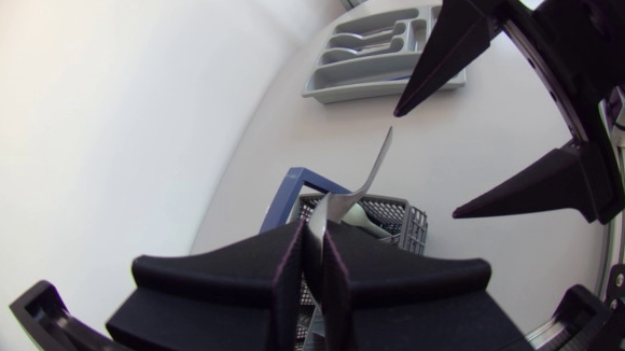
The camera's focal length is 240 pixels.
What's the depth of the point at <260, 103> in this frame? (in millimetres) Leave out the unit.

778

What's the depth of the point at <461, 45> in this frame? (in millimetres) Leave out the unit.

89

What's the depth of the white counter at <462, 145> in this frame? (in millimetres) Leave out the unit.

324

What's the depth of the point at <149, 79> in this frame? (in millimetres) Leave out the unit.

516

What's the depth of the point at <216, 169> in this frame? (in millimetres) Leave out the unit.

708

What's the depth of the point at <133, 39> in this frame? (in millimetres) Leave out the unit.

450

